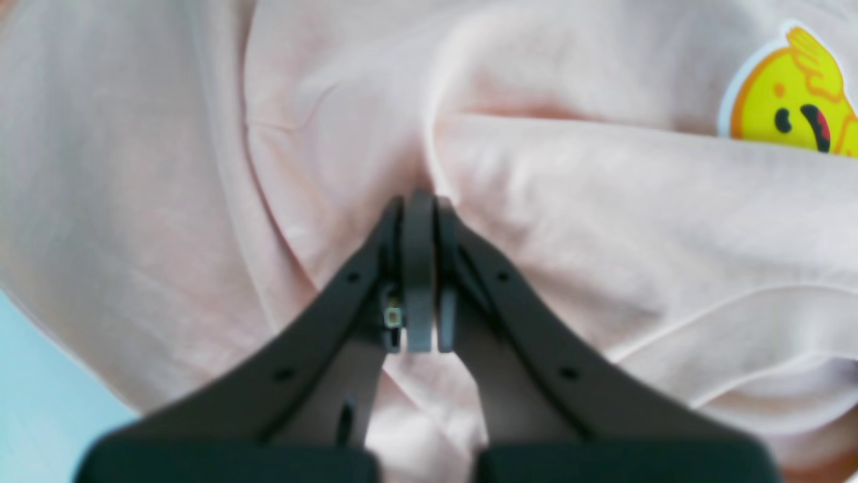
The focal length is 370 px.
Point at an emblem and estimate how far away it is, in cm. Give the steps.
Pixel: (791, 100)
Opposite edges: (786, 145), (804, 28)
Span in the image = √((804 − 786)² + (145 − 28)²) = 118 px
Real span ≈ 4.8 cm
Depth = focal length × real span ÷ span in the image = 370 × 4.8 ÷ 118 = 15.1 cm
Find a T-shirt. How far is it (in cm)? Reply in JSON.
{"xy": [602, 201], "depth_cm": 15.4}
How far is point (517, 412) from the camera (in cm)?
8.1
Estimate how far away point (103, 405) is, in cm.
13.7
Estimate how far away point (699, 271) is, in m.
0.155
